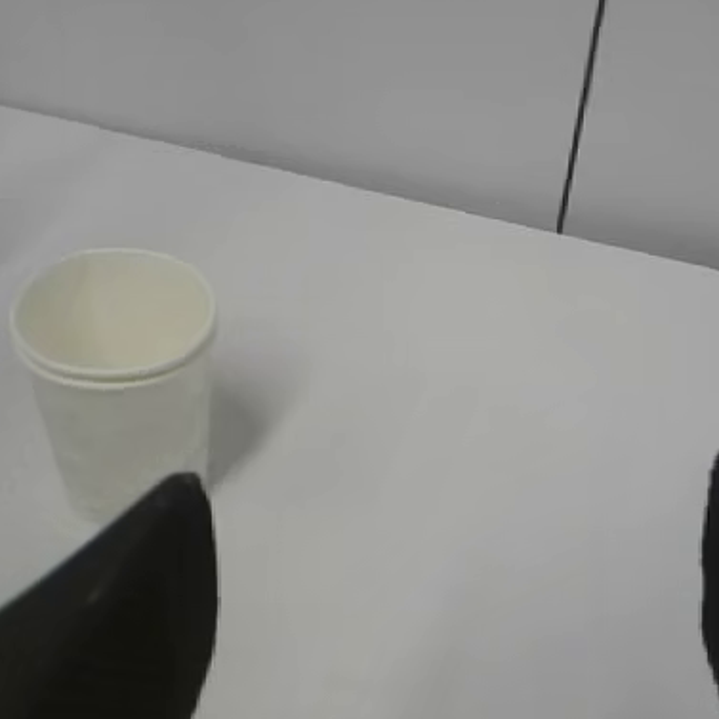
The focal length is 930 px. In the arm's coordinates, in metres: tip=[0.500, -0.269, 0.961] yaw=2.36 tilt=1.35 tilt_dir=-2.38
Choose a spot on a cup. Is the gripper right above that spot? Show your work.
Cup: at (117, 372)
Going straight down, the gripper lands: below the picture
Offset right in the picture ~ -0.091 m
Offset up in the picture ~ 0.147 m
Picture right, in the arm's axes = (cos(yaw), sin(yaw)) = (cos(2.36), sin(2.36)) = (-0.710, 0.704)
Picture up, in the arm's axes = (-sin(yaw), cos(yaw)) = (-0.704, -0.710)
Move = offset right * picture right + offset up * picture up = -0.091 * (-0.710, 0.704) + 0.147 * (-0.704, -0.710) = (-0.039, -0.168) m
Target = tip + move = (0.500, -0.269) + (-0.039, -0.168) = (0.461, -0.437) m
Distance to move = sqrt((-0.039)**2 + (-0.168)**2) = 0.172 m
Lined up (within 0.02 m)? 0.172 >= 0.02, so no
